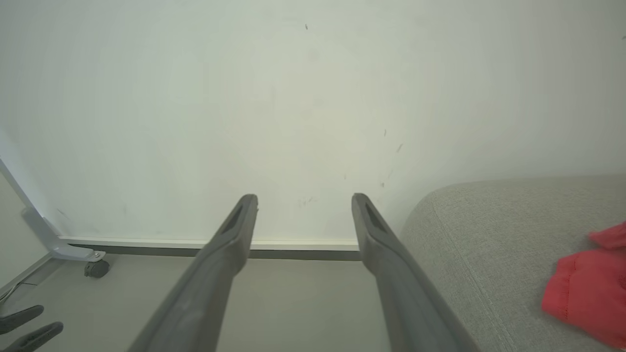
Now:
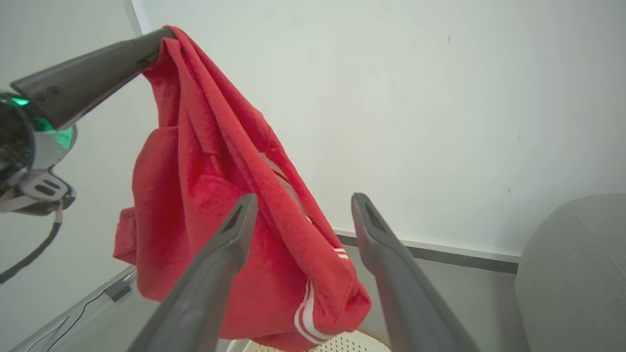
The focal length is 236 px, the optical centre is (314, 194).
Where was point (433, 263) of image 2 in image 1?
[329, 263]
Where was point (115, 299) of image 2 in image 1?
out of view
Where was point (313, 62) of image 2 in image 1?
[158, 48]
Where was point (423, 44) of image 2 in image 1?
[279, 31]
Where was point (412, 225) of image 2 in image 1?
[303, 228]
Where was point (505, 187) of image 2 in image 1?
[380, 181]
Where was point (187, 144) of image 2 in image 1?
out of view
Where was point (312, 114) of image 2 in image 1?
[169, 111]
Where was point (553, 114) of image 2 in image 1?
[411, 108]
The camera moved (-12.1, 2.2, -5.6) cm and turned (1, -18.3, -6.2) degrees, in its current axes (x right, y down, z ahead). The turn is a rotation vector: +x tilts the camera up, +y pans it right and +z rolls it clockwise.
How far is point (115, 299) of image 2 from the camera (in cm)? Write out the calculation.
In image 1: out of view, so can't triangulate
Depth ≈ 74.1 cm
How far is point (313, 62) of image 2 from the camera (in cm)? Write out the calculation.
In image 1: (158, 48)
Lens distortion: too large to triangulate
Depth ≈ 60.0 cm
